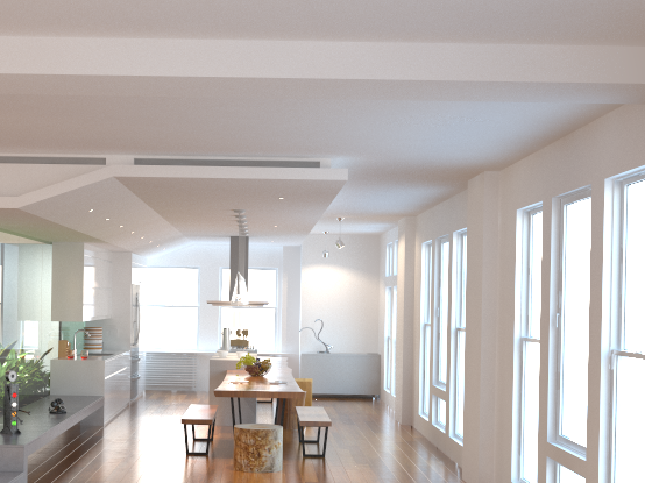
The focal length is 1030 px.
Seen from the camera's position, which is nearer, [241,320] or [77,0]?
[77,0]

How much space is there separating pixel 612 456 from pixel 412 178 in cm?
393

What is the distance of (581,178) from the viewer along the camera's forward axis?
6.59 m

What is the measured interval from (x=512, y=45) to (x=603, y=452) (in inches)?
99.7

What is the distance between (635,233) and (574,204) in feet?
3.41

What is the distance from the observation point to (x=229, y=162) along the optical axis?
8.12 m

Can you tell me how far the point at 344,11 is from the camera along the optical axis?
14.3 ft

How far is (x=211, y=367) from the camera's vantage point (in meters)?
12.9

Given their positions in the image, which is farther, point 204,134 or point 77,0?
point 204,134

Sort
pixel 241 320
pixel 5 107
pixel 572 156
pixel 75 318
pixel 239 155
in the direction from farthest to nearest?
pixel 241 320 > pixel 75 318 > pixel 239 155 > pixel 572 156 > pixel 5 107

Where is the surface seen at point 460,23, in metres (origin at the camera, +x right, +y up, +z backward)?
(0.59, 0.93, -4.56)

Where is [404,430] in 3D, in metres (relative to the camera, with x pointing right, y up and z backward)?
(1.02, -2.36, -12.86)

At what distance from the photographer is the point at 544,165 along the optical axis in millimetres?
7454

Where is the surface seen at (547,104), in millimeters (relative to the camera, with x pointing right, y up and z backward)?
(1240, 754, -5874)

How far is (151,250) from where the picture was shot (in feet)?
52.4

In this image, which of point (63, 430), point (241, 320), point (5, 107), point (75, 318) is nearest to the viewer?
point (5, 107)

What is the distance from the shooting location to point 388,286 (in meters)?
16.3

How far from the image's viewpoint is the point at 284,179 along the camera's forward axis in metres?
8.01

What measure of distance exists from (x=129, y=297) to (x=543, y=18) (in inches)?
449

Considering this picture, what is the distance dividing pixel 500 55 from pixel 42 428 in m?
6.10

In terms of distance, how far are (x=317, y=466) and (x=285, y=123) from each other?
440 centimetres

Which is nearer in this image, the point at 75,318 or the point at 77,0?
the point at 77,0

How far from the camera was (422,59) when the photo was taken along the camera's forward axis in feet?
16.0
